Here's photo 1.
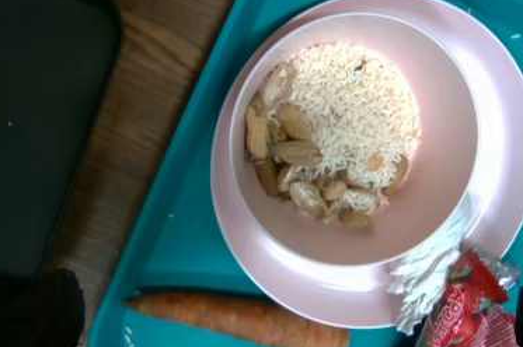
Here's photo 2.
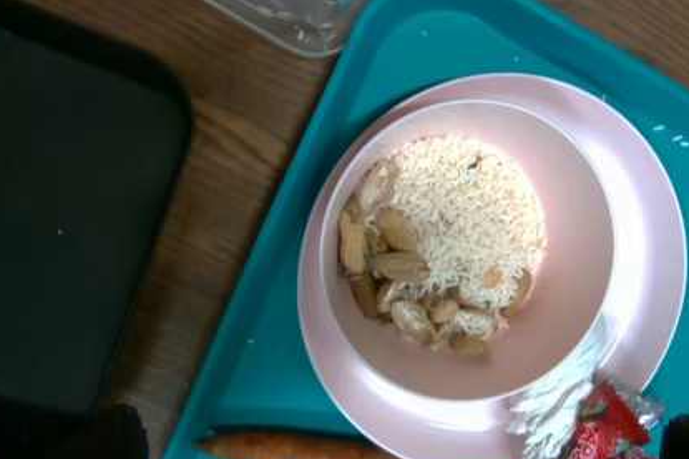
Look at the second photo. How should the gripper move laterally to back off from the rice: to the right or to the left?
left

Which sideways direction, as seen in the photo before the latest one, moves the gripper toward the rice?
right

